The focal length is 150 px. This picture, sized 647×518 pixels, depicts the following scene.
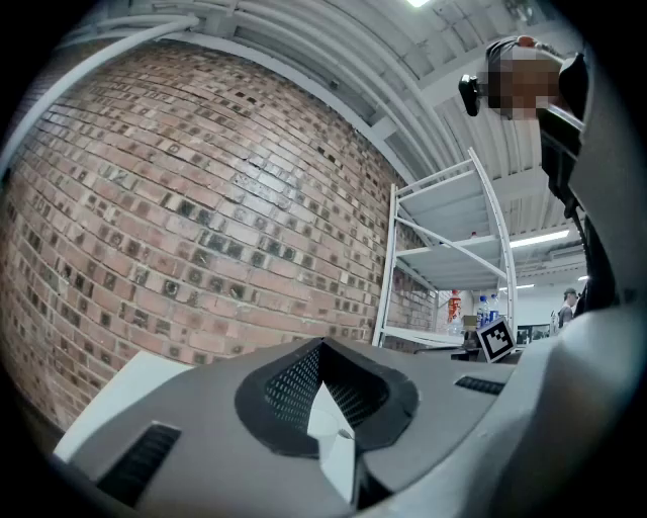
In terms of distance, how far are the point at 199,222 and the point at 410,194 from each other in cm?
116.8

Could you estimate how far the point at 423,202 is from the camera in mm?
939

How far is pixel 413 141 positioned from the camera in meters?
1.076

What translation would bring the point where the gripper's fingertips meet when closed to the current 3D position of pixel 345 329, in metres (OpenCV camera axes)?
(0.091, 0.282, 0.545)

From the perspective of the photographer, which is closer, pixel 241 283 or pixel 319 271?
pixel 241 283

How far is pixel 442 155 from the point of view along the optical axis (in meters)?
1.082

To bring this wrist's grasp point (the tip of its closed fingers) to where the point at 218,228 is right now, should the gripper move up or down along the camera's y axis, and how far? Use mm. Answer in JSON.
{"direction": "up", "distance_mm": 143}

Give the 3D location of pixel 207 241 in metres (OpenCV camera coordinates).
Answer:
(-0.358, -0.046, 0.405)

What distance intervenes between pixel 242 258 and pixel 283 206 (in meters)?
0.248

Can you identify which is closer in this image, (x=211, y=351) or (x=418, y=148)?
(x=211, y=351)

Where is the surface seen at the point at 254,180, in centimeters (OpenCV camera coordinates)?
(-25.6, -28.0, 50.3)

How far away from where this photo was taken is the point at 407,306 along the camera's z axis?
1048 mm

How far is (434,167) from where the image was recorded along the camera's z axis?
1232 mm

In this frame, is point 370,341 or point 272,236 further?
point 370,341

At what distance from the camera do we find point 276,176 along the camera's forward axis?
55.5 cm

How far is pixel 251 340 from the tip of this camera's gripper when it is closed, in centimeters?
46.5

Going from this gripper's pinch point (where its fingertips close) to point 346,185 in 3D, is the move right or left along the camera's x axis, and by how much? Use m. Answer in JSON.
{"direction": "right", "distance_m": 0.115}

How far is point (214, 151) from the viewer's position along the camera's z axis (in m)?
0.424

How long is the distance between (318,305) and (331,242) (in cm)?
27.5

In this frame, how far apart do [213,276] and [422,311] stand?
5.058 feet

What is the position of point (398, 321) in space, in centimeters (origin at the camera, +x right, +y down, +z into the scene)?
(52.5, 45.5, 95.5)

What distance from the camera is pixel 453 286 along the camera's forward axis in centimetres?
114.6

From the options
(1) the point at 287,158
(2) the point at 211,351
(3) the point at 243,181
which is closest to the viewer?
(2) the point at 211,351

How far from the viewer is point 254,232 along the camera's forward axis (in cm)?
49.1

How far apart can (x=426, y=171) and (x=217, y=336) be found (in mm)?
2071

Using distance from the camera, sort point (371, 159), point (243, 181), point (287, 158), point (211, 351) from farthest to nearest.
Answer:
1. point (371, 159)
2. point (287, 158)
3. point (243, 181)
4. point (211, 351)

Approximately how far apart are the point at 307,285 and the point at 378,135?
1.418 m
